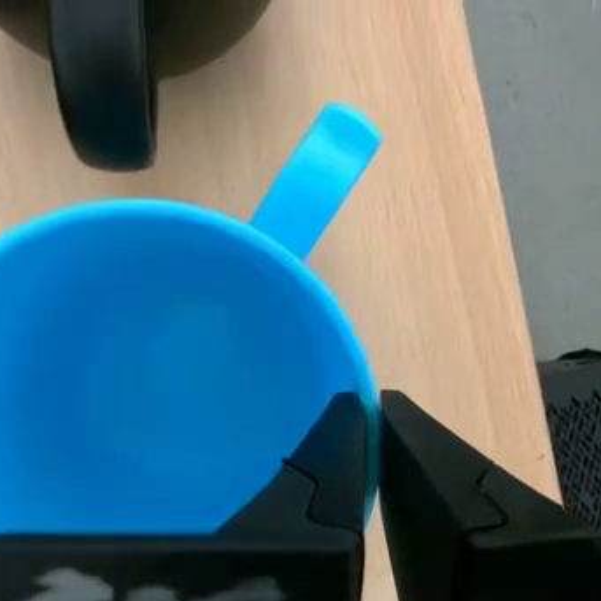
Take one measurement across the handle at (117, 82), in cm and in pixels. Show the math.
Real span ≈ 1.9 cm
Edges: (57, 87), (153, 80)
Span in pixels = √((153 − 57)² + (87 − 80)²) = 96 px
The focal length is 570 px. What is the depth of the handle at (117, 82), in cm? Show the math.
Distance from the camera = focal length × real span ÷ span in pixels = 570 × 1.9 ÷ 96 = 11.3 cm
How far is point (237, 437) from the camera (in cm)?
15.0
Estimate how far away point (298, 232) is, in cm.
11.6
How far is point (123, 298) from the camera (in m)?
0.134
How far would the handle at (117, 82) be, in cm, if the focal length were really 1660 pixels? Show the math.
Distance from the camera = focal length × real span ÷ span in pixels = 1660 × 1.9 ÷ 96 = 32.9 cm
